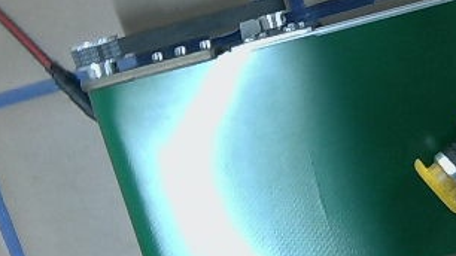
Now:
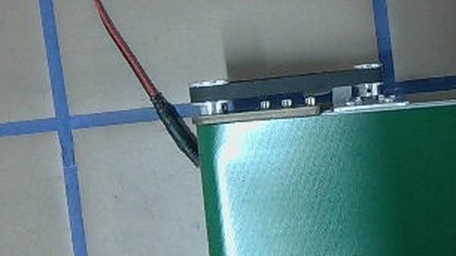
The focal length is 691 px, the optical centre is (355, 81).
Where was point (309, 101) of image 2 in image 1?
[204, 45]
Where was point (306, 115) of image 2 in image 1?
[201, 61]
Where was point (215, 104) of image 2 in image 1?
[102, 66]
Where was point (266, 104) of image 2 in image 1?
[158, 56]
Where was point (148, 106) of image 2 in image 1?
[45, 78]
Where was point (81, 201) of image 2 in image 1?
out of view
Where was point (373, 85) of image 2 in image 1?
[275, 15]
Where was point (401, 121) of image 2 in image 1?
[305, 49]
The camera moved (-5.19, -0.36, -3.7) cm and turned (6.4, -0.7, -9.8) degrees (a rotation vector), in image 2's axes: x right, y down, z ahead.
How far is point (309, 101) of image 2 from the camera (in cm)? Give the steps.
Same point in image 1: (204, 45)
Lens distortion: small
Corrected for the turn = (204, 45) rotated by (-6.4, 0.7, 9.8) degrees = (215, 98)
Shift in x = 215 - 309 = -94 px
Pixels from centre = 215 - 355 = -140 px
Depth = (focal length × move right - pixels from centre × move ahead) / shift = (691 × (-5.19) - (-140) × (-3.7)) / (-94) = (-3586.29 - 518) / (-94) = -4104.29 / (-94) = 43.7 cm
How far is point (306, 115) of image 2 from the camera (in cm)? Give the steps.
Same point in image 1: (201, 61)
Lens distortion: small
Corrected for the turn = (201, 61) rotated by (-6.4, 0.7, 9.8) degrees = (209, 113)
Shift in x = 209 - 306 = -97 px
Pixels from centre = 209 - 355 = -146 px
Depth = (focal length × move right - pixels from centre × move ahead) / shift = (691 × (-5.19) - (-146) × (-3.7)) / (-97) = (-3586.29 - 540.2) / (-97) = -4126.49 / (-97) = 42.5 cm
